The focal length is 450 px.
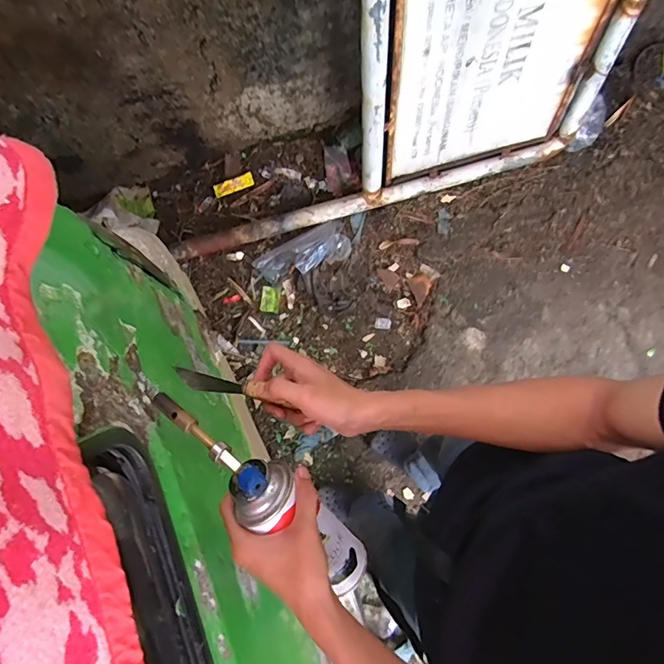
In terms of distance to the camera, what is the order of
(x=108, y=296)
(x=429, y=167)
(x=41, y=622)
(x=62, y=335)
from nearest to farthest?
1. (x=41, y=622)
2. (x=62, y=335)
3. (x=108, y=296)
4. (x=429, y=167)

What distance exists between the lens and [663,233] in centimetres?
136.9

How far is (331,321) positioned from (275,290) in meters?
0.20

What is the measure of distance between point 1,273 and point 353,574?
0.42 m

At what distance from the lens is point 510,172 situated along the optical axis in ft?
4.61

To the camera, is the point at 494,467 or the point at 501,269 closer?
the point at 494,467

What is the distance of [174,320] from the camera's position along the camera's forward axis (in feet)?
2.07

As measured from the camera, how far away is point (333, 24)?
1031 millimetres

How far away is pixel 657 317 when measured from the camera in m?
1.36

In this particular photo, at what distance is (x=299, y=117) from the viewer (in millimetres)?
1312

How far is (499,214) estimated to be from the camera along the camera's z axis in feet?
4.53

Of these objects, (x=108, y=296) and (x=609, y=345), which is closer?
(x=108, y=296)

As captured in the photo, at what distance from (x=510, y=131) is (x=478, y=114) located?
0.14 metres

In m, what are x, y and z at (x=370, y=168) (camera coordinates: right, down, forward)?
(0.103, -0.446, 1.227)

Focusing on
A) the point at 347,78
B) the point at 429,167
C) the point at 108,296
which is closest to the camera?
the point at 108,296

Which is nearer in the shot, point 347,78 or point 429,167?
point 347,78

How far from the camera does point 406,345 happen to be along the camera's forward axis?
137.2cm

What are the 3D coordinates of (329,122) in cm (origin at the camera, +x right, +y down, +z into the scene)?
(-0.8, -63.0, 135.4)

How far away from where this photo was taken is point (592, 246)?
54.96 inches

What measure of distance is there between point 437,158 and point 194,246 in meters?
0.75

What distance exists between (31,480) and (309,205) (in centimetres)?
122.3

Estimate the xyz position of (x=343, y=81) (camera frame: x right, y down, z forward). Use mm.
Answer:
(31, -660, 1189)

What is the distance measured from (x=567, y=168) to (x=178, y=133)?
116.2cm
